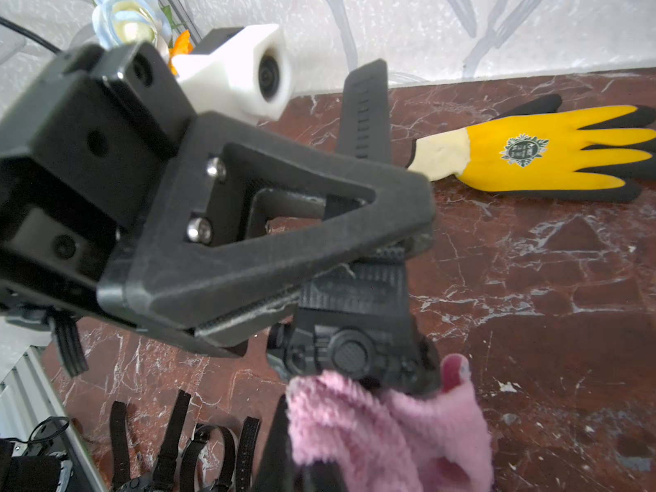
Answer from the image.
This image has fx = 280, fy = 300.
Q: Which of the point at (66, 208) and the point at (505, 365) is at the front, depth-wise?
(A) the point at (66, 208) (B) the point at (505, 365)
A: (A)
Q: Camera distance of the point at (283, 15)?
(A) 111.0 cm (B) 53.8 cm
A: (B)
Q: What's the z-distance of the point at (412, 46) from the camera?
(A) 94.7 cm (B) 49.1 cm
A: (B)
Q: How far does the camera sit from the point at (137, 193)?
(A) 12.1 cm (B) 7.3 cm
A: (B)
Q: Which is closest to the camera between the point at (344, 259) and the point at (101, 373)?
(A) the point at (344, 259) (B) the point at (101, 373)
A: (A)
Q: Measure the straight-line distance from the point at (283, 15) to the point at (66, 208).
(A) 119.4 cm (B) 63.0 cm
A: (B)
